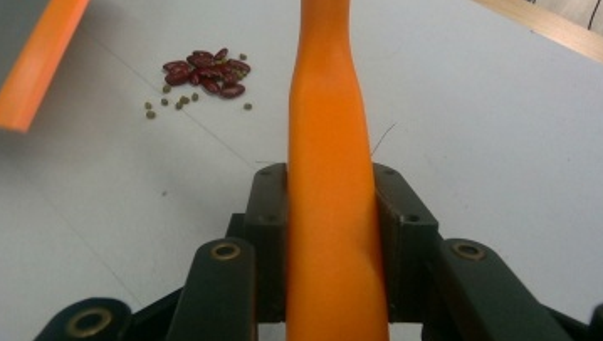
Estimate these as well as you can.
I need to know: is the handle seen at (331, 140) over 1.8 inches from the camera? Write 1 for yes and 0 for no. Answer: 1
Say the depth of the spot at (330, 328). (Unit: inches) Number only. Answer: 2.9
Depth of the red beans seen at (205, 71) from the viewer, in inches? Number only. Answer: 9.6
Compute the depth of the spot at (430, 9) in camera coordinates. (Unit: inches) Number only. Answer: 13.6
What's the spatial distance between the red beans seen at (205, 71) and the handle seen at (331, 140), in inches? Number only. Answer: 6.8
Could you estimate how far the spot at (2, 116) is from the camera, in inches? Number only. Answer: 6.4
Please compare the spot at (224, 130) and the spot at (383, 301) and say which is nearer to the camera. Answer: spot at (383, 301)
Check: the spot at (445, 199) nearer than 4 inches to camera? Write 1 for yes and 0 for no. Answer: 0
